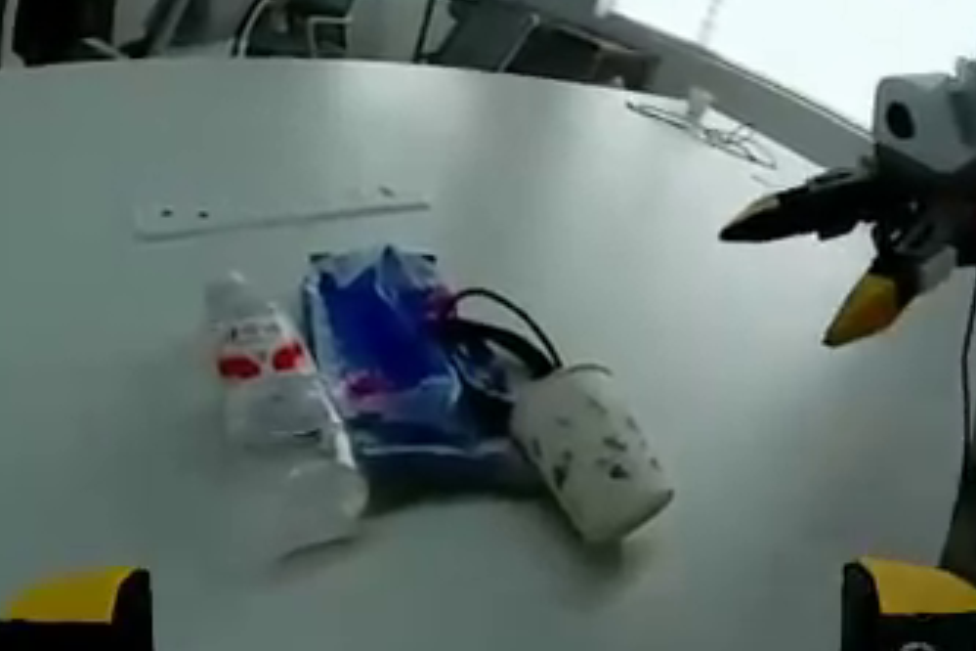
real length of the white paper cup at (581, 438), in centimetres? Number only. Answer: 8.9
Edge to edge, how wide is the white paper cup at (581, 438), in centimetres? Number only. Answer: 5.7
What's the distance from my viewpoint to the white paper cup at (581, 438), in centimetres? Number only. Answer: 30.8
